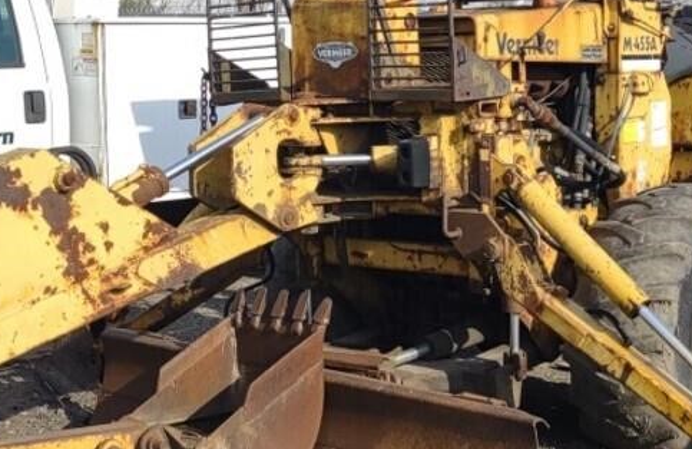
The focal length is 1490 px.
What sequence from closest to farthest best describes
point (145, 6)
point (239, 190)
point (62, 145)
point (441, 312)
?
point (239, 190), point (441, 312), point (62, 145), point (145, 6)

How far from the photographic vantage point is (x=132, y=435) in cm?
518

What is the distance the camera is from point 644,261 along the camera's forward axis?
5954 millimetres

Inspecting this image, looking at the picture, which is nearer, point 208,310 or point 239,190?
point 239,190

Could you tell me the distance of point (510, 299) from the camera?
5.69m

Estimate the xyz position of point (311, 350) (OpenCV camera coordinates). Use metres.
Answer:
(-0.13, 0.46, 5.47)

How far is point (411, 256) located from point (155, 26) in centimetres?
401

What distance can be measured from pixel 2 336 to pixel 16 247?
29cm

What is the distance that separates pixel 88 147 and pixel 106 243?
15.6ft

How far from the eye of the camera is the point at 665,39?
7290mm

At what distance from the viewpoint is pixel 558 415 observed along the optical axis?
21.5 feet

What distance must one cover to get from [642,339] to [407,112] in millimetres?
1288

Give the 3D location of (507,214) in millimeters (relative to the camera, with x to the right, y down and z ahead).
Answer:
(645, -41, 5969)

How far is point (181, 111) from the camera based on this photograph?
33.0 ft

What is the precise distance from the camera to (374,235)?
6660 mm

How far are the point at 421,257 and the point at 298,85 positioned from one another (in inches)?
35.7

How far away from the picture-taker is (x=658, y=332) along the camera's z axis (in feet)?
18.2

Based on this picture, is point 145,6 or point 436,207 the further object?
point 145,6

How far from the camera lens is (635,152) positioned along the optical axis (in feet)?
23.2

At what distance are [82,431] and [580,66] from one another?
3.03 metres

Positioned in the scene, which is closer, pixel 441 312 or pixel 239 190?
pixel 239 190

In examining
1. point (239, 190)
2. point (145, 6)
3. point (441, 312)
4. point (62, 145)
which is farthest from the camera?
point (145, 6)

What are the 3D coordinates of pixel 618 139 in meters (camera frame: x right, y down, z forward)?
(1.26, -0.39, 6.92)
